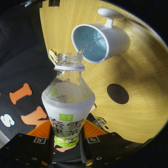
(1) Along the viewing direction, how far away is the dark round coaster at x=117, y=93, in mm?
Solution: About 310 mm.
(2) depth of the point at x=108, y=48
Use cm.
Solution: About 9.5 cm.
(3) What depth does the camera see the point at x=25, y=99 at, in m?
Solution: Estimated at 0.606 m.
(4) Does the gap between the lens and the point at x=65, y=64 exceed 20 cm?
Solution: No
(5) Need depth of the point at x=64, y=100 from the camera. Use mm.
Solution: Somewhere near 66 mm.
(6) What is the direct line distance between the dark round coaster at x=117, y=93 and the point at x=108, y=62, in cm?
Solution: Looks like 15.5 cm.
